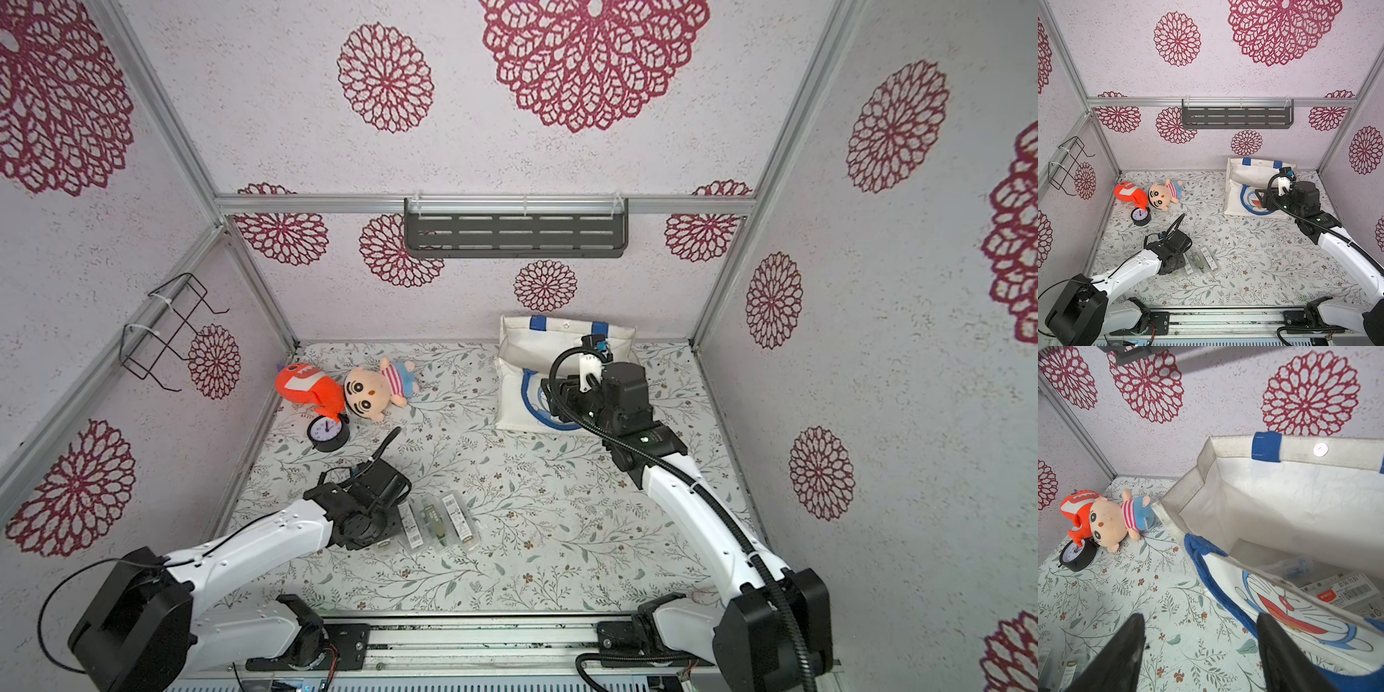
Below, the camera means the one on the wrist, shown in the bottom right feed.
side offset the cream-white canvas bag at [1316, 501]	Right by 0.147m.
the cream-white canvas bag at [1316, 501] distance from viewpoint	0.249m.
